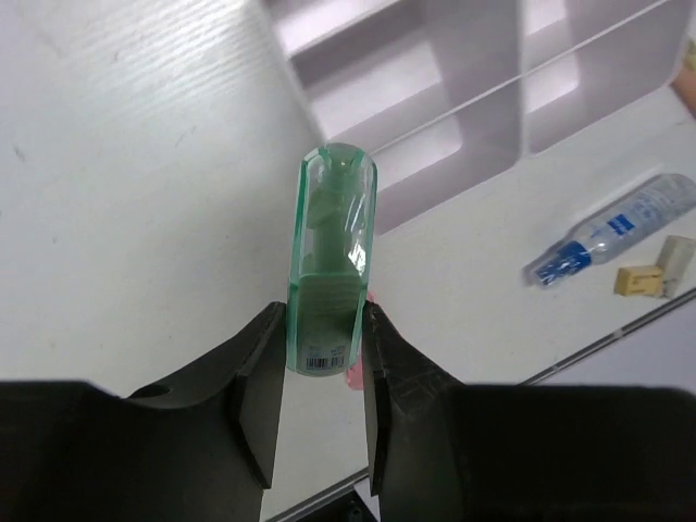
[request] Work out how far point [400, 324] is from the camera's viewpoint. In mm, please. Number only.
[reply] 335
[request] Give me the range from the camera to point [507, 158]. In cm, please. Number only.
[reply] 22.2
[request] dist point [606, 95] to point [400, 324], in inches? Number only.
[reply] 8.1
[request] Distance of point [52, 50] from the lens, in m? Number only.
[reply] 0.231
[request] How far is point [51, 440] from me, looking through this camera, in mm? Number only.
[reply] 34
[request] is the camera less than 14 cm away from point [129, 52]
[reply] No.
